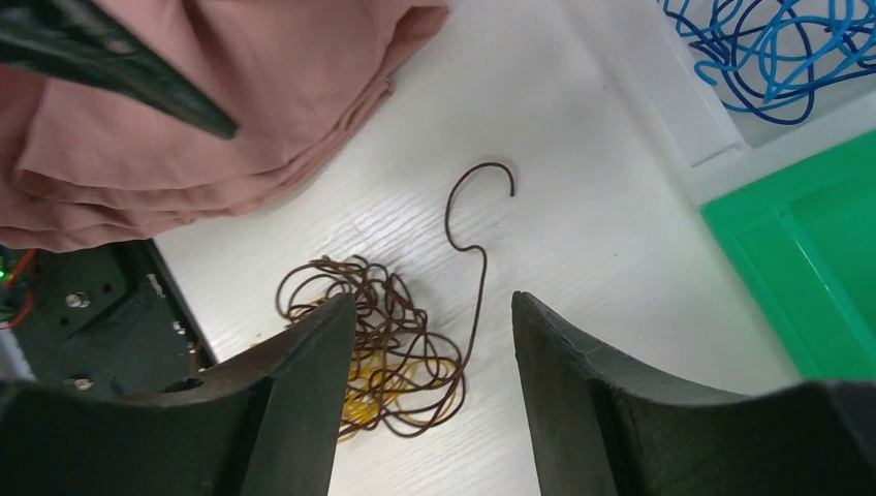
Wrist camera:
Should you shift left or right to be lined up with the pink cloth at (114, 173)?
Left.
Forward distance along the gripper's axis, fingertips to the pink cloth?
4.6 inches.
